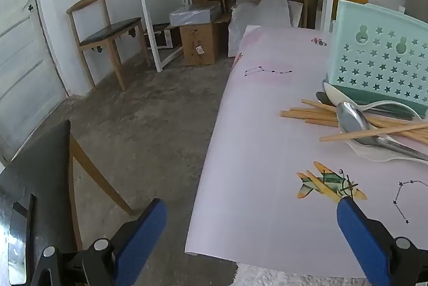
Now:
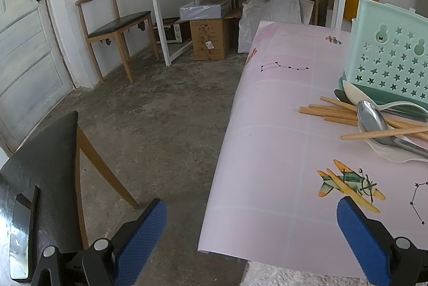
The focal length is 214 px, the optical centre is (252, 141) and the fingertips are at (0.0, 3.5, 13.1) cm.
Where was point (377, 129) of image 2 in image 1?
[358, 129]
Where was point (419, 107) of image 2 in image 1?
[404, 105]
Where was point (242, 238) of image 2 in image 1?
[225, 240]
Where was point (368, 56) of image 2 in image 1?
[348, 57]
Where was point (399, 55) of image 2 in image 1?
[380, 54]
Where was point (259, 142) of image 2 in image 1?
[240, 147]
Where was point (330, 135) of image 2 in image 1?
[311, 137]
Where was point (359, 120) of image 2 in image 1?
[339, 121]
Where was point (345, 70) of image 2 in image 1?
[328, 71]
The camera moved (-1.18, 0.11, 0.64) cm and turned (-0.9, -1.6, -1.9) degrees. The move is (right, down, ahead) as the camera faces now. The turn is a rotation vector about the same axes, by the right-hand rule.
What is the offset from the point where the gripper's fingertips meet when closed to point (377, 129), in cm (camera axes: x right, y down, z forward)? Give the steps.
Match in image 1: (358, 129)
Lens distortion: too large to triangulate
Depth ≈ 19.6 cm
Right of the camera ≈ 13.1 cm
Down from the camera ≈ -1.3 cm
From the fingertips = (right, down, depth) − fingertips = (13.1, -1.3, 19.6) − (0.0, 3.5, 13.1) = (13.1, -4.8, 6.5) cm
Between the fingers? no
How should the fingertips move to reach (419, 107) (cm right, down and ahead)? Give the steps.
Match in image 1: (404, 105)
Lens distortion: too large to triangulate
Depth ≈ 22.9 cm
Right of the camera ≈ 23.5 cm
Down from the camera ≈ -4.8 cm
From the fingertips = (right, down, depth) − fingertips = (23.5, -4.8, 22.9) − (0.0, 3.5, 13.1) = (23.5, -8.3, 9.8) cm
Between the fingers? no
